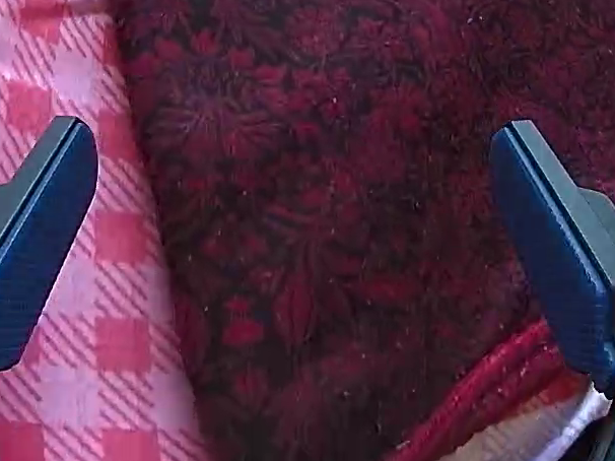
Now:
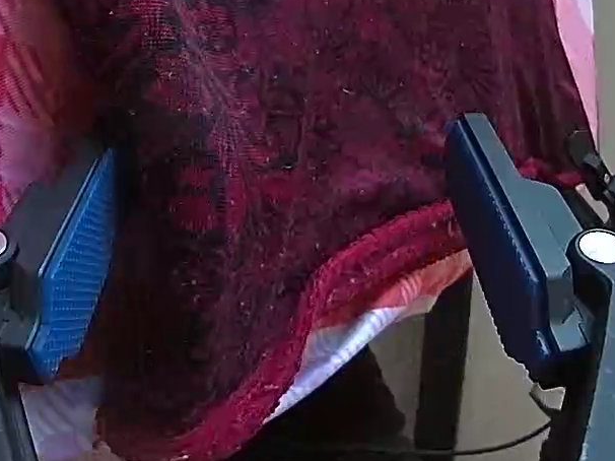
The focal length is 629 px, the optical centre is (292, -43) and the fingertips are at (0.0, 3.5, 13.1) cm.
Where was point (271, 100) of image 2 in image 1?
[373, 214]
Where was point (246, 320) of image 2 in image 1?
[356, 405]
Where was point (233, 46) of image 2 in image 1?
[324, 181]
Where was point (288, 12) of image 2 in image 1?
[377, 137]
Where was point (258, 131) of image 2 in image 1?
[357, 243]
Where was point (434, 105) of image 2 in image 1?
[614, 162]
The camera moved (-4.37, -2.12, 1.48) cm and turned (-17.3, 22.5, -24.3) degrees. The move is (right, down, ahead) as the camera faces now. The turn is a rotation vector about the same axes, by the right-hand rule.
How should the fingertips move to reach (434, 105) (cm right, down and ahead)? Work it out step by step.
Same point in image 1: (614, 162)
Lens distortion: too large to triangulate
Depth ≈ 20.3 cm
Right of the camera ≈ 4.8 cm
Down from the camera ≈ 4.9 cm
Offset = (right, down, depth) − fingertips = (4.8, 4.9, 20.3) − (0.0, 3.5, 13.1) = (4.8, 1.4, 7.2) cm
Would the fingertips close on that exact spot? no
